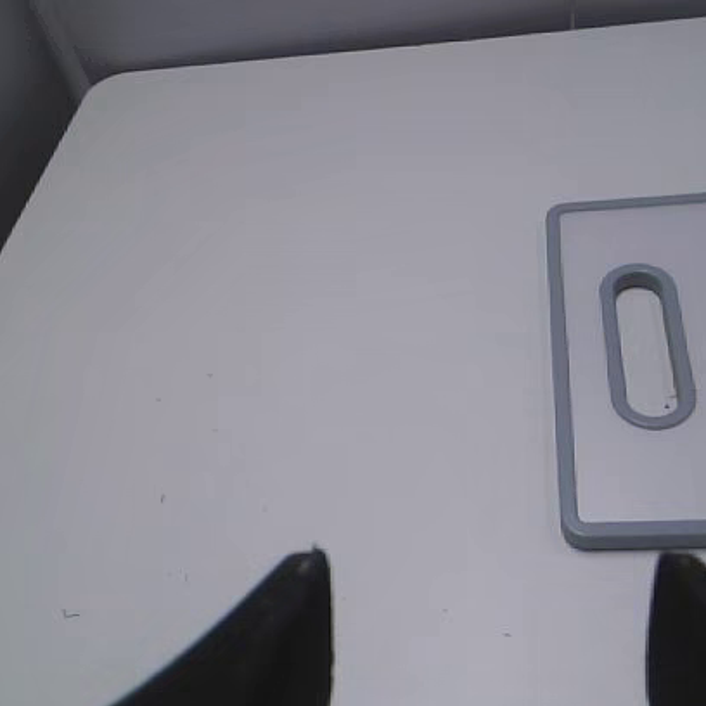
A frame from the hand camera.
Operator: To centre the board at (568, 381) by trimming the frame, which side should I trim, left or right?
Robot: left
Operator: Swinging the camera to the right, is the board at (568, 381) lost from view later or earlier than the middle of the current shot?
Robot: later
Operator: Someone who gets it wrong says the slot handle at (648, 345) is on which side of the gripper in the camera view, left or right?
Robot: left
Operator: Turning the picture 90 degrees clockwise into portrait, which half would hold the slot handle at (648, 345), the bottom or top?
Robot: bottom
